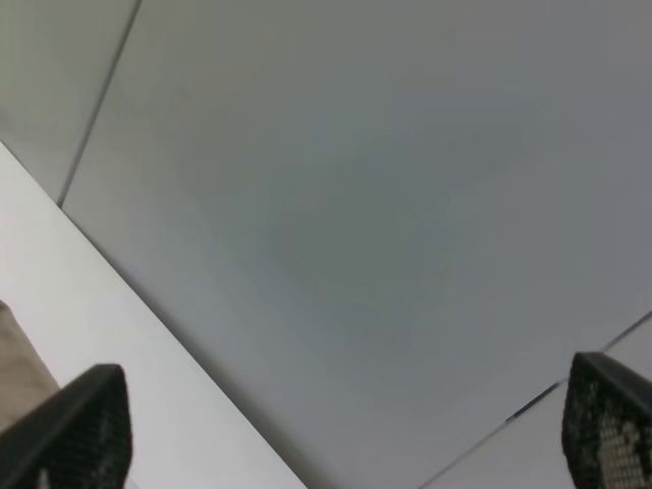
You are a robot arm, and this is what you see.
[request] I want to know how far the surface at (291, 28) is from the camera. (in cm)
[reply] 40.0 cm or so.
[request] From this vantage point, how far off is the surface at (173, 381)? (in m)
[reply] 0.508 m from the camera.
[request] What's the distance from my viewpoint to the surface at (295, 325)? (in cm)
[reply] The camera is 48.2 cm from the surface at (295, 325).
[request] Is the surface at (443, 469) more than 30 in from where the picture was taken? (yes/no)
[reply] No.
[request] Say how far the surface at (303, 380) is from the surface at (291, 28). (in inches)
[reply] My estimate is 10.5 in.
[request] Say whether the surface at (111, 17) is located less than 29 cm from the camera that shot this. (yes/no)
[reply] No.
